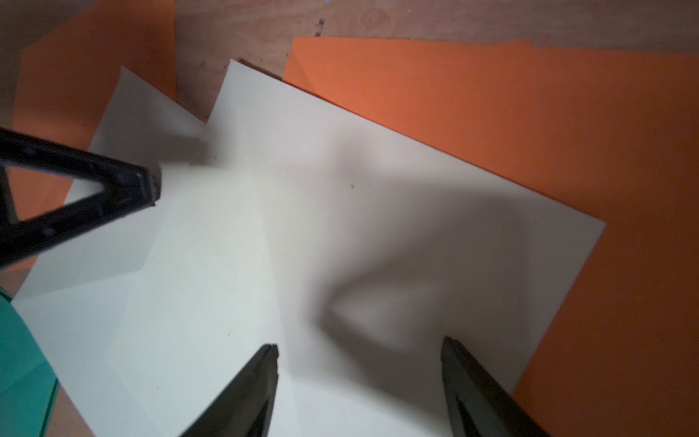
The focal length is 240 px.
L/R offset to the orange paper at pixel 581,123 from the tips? 3.3 in to the right
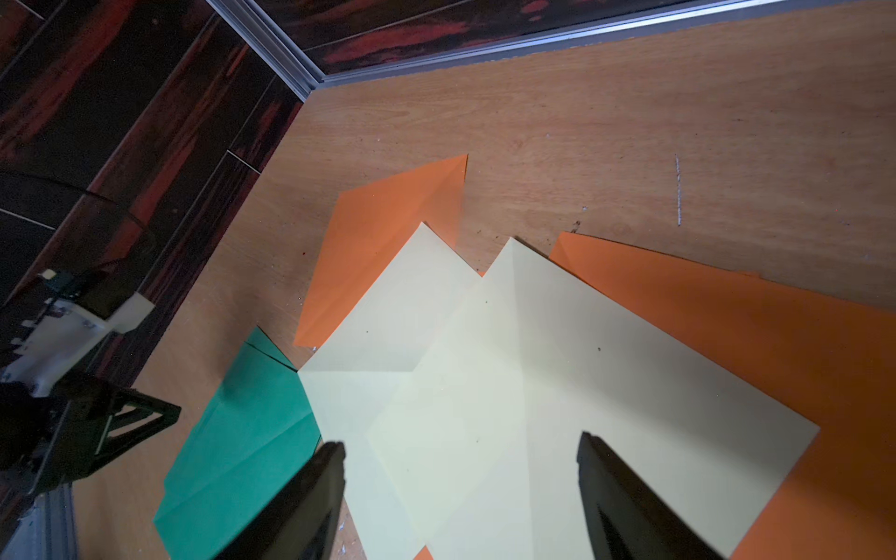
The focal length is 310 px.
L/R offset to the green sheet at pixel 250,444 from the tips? 8.1 in to the left
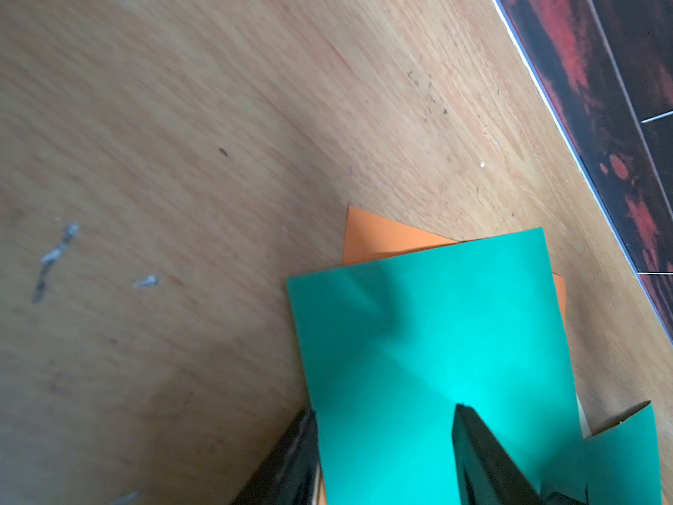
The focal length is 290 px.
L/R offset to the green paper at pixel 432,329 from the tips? 0.9 in to the right
